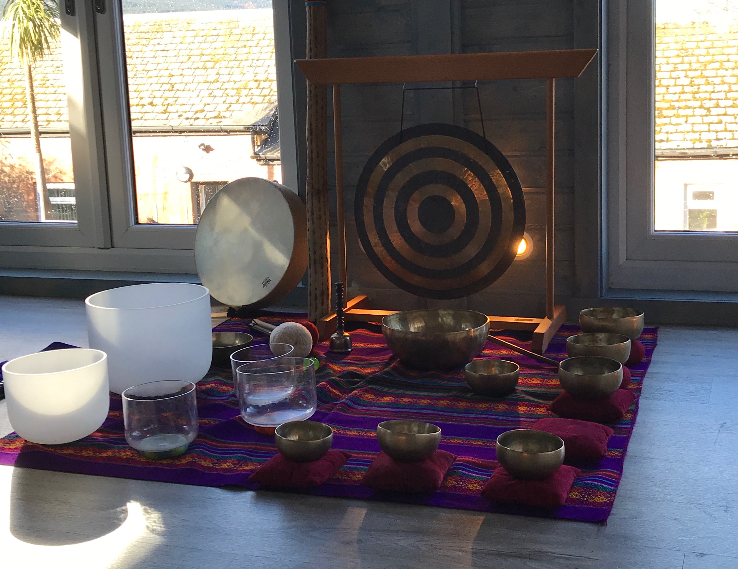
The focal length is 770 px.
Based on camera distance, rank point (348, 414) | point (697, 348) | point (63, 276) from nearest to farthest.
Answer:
1. point (348, 414)
2. point (697, 348)
3. point (63, 276)

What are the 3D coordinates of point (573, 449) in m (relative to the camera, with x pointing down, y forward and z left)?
(0.28, 1.34, -0.35)

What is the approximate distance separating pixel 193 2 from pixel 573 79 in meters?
1.40

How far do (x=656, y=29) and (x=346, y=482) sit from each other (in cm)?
175

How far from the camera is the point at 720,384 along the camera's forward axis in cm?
172

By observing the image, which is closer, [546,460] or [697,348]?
[546,460]

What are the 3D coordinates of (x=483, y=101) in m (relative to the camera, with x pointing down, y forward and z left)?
(-0.55, 2.32, -0.34)

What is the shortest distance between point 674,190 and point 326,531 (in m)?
1.72

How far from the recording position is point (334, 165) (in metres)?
2.49

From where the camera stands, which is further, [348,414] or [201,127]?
[201,127]

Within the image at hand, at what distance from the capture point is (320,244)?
241 cm

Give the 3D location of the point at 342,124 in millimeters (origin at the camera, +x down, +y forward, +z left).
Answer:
(-513, 2486, 85)

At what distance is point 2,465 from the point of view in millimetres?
1415

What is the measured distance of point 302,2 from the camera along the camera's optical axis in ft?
8.03

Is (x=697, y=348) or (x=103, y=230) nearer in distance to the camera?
(x=697, y=348)

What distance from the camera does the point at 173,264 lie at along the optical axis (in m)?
2.88

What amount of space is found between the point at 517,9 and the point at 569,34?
17 centimetres

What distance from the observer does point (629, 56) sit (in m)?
2.33

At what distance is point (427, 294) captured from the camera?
2223 millimetres

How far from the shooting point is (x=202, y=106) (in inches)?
111

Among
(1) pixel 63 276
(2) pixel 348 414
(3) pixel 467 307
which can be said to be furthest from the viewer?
(1) pixel 63 276

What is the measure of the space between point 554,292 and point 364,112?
815mm

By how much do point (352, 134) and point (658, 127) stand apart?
37.1 inches
